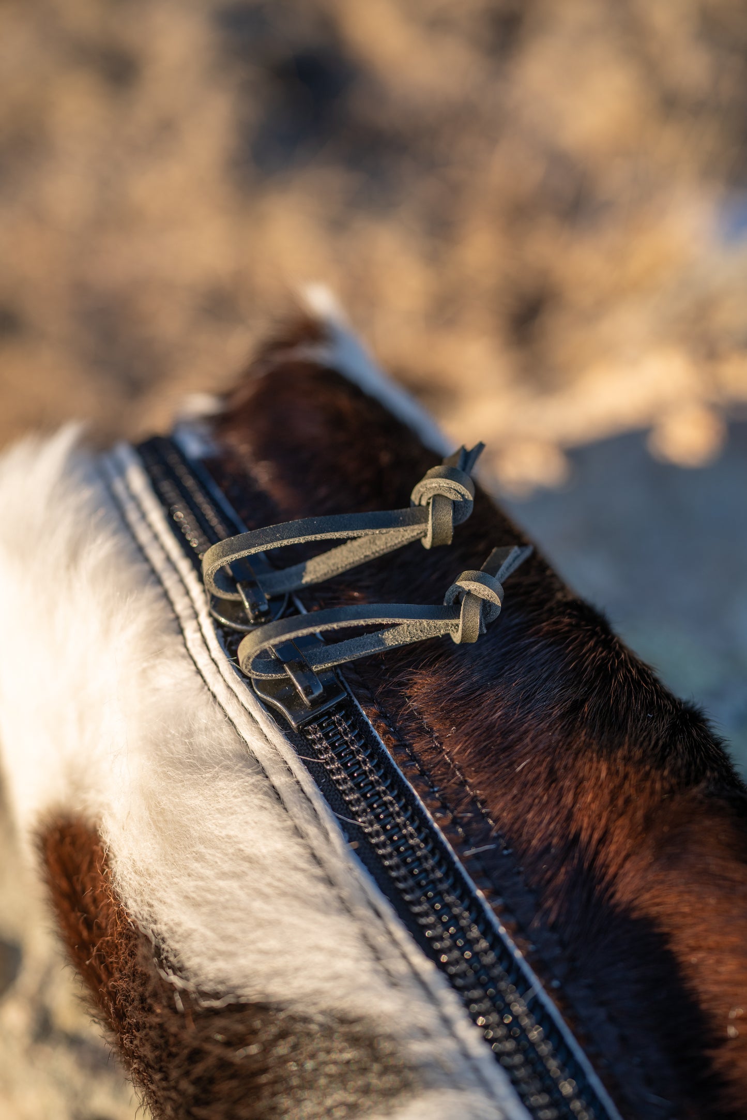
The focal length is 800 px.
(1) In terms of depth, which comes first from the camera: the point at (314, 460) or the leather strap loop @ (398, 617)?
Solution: the leather strap loop @ (398, 617)
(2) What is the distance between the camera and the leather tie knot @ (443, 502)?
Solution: 6.3 inches
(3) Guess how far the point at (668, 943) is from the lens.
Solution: 5.1 inches
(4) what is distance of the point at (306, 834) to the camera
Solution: 5.3 inches
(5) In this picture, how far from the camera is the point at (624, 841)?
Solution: 5.3 inches
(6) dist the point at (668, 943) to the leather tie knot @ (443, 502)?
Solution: 3.4 inches
